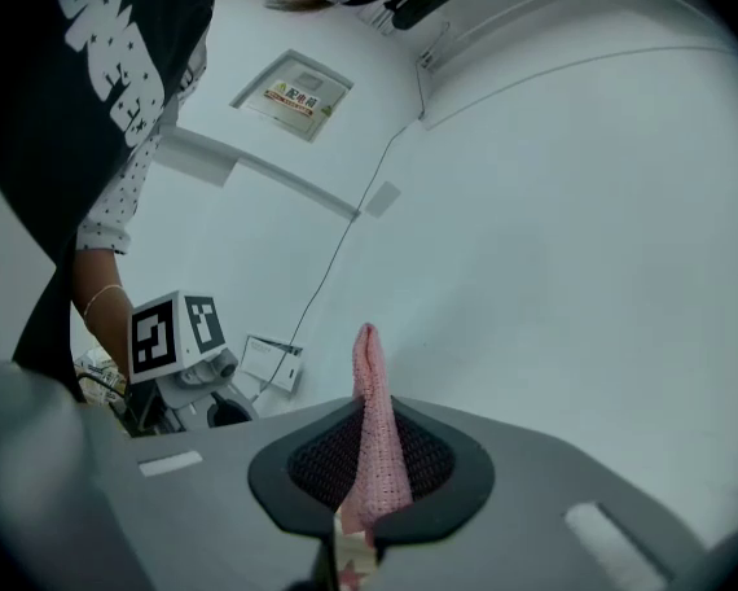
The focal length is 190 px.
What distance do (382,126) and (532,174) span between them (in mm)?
969

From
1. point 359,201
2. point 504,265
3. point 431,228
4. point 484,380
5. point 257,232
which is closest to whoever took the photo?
point 484,380

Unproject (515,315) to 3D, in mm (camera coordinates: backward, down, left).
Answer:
(-343, 40, -302)

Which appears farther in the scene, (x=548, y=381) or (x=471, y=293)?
(x=471, y=293)

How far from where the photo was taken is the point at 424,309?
1.853 feet

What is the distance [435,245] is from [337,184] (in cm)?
61.9

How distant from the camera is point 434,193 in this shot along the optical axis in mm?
699

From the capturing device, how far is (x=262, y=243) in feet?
2.77

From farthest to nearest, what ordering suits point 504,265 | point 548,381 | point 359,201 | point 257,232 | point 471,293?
point 359,201 → point 257,232 → point 471,293 → point 504,265 → point 548,381

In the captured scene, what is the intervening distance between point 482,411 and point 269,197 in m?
1.11

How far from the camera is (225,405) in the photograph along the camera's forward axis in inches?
6.13

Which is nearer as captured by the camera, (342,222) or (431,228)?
(431,228)

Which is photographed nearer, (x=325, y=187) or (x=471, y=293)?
(x=471, y=293)

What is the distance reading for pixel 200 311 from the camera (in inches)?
5.72

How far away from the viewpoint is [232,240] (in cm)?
78.0

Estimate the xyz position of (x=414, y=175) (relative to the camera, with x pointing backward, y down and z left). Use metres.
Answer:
(-0.864, -0.592, -0.222)

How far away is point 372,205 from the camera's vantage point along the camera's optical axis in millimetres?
976

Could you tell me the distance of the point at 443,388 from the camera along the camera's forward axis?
424 millimetres

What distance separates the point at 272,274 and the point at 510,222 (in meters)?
0.96

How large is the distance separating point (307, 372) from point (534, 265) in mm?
1065

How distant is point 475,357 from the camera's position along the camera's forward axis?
0.39 m

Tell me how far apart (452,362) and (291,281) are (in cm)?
80.9

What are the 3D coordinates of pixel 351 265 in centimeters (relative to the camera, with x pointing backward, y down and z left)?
(-103.8, -16.4, 9.4)
